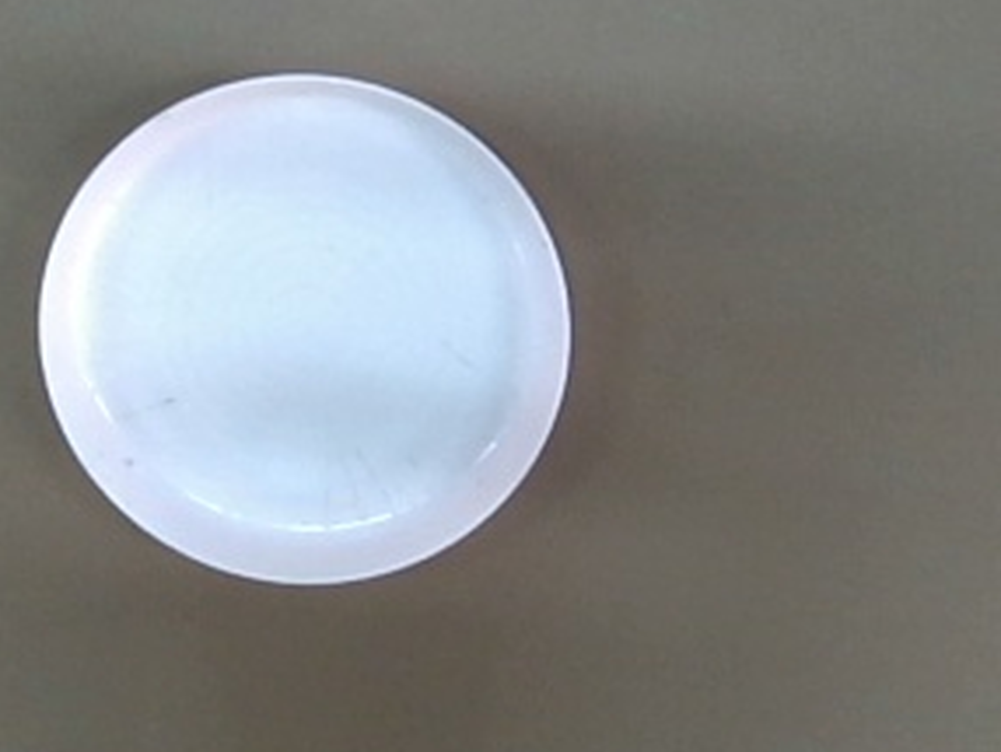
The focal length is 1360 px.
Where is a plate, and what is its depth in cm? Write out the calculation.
Location: (302, 288)
Edges: (40, 328), (568, 328)
Size in pixels = 568 - 40 = 528 px
Actual size ~ 18.4 cm
Depth = focal length * actual size / size in pixels = 1360 * 18.4 / 528 = 47.4 cm
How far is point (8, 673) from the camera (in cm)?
53.0
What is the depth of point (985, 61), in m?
0.45
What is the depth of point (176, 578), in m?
0.52
